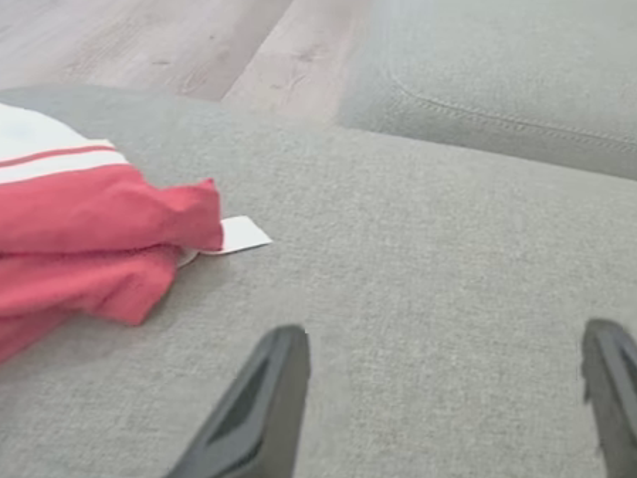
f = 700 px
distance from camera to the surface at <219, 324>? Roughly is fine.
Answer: 261 millimeters.
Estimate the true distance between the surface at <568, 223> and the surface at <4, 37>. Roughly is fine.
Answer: 1370 millimeters.
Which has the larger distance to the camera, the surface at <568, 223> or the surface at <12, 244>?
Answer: The surface at <568, 223>.
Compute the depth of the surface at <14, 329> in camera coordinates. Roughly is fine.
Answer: 243 millimeters.
